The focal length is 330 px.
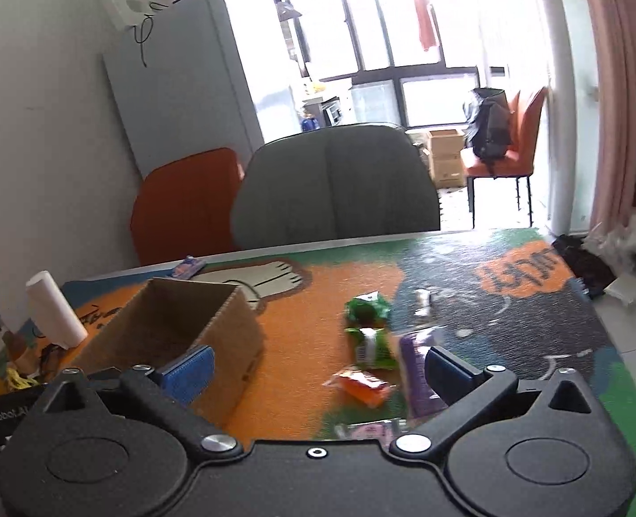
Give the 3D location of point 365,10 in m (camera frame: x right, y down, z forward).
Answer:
(0.441, -2.306, 2.416)

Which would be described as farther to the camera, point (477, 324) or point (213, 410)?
point (477, 324)

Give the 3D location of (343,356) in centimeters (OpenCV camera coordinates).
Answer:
(2.9, 10.7, 35.1)

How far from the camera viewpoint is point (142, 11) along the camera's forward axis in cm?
85.2

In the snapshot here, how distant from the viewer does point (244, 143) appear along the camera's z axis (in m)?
0.975

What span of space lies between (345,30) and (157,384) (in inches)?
130.74

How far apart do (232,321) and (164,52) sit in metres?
0.975

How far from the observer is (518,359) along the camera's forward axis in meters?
0.284

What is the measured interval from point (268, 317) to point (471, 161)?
65.89 inches

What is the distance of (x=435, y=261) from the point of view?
46.6cm

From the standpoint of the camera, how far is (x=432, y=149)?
2.383 metres

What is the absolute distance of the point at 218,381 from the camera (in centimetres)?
28.9

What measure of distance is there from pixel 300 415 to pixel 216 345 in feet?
0.347

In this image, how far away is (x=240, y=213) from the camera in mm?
740

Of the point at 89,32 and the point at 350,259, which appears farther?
the point at 89,32

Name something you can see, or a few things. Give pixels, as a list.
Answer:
- cardboard box (201, 326)

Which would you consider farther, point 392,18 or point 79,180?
point 392,18

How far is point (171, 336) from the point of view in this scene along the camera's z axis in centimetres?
41.8
